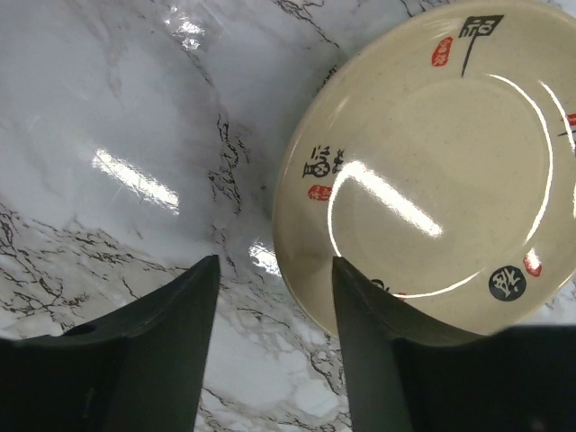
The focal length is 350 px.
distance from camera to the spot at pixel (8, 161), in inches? ~5.4 in
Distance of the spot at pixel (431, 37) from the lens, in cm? ~11.8 cm
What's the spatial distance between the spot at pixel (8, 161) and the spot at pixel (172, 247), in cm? ~7.1 cm
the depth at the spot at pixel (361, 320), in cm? ~9.2 cm
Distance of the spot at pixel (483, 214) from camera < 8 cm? no
